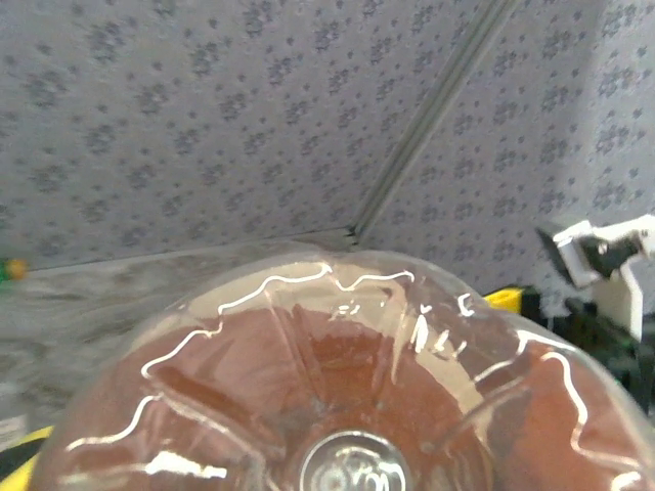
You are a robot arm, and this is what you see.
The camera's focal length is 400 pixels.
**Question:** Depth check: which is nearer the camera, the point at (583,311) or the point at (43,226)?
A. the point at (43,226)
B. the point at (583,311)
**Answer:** B. the point at (583,311)

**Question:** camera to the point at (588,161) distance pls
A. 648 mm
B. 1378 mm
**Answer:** A. 648 mm

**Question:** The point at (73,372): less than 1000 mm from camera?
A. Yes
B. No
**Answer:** A. Yes

